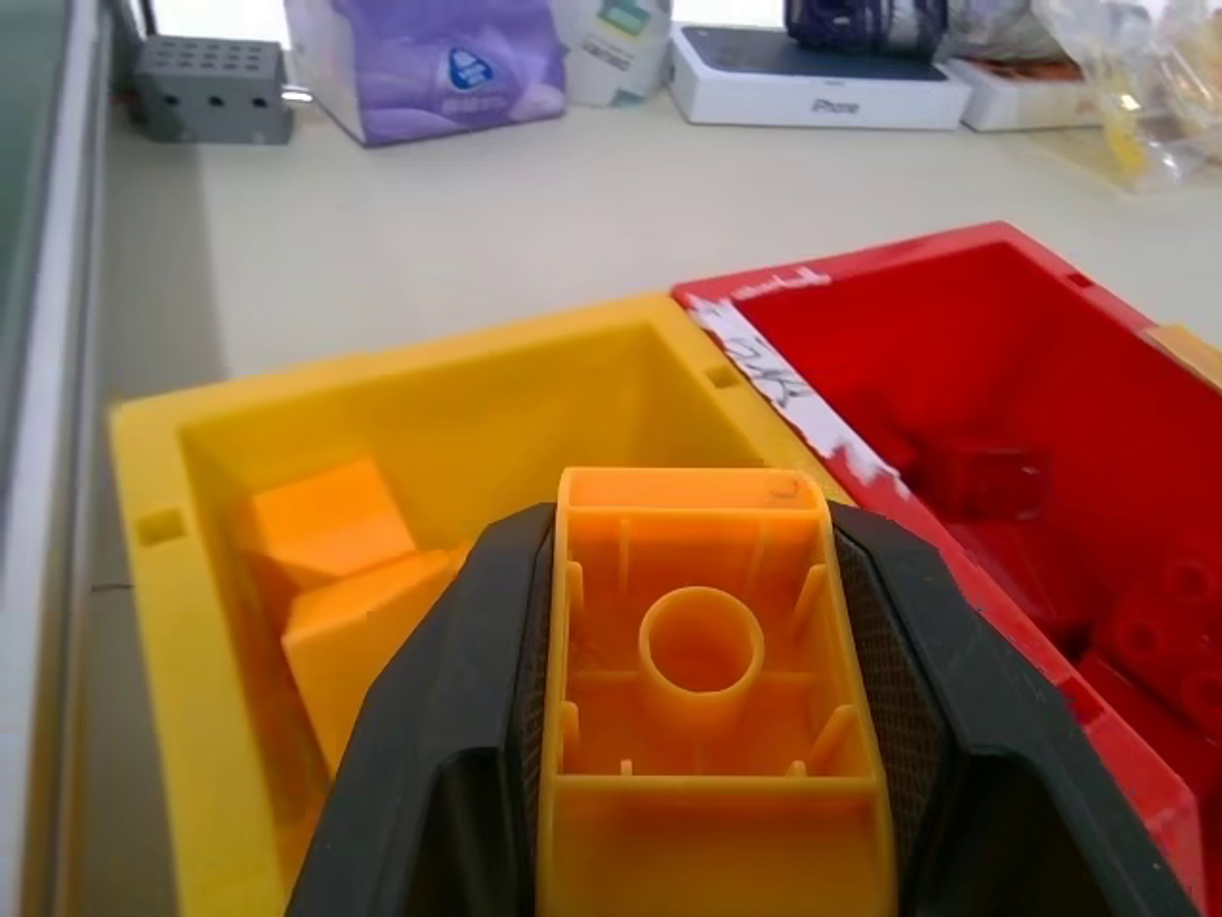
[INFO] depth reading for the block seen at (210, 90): 350 mm
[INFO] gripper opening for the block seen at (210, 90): 65 mm
